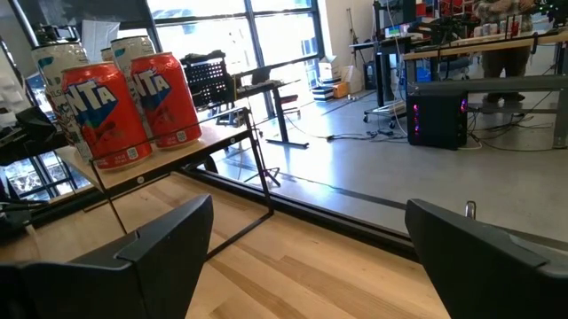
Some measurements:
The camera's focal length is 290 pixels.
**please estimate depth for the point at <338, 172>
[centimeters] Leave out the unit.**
271.3

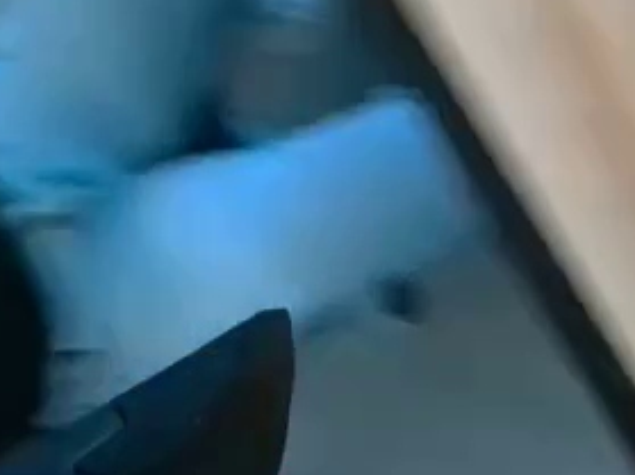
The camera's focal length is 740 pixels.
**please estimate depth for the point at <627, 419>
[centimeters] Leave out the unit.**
26.6

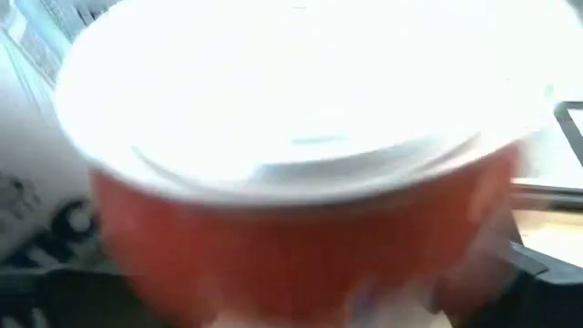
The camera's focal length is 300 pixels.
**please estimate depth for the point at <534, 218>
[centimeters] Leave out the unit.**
30.1

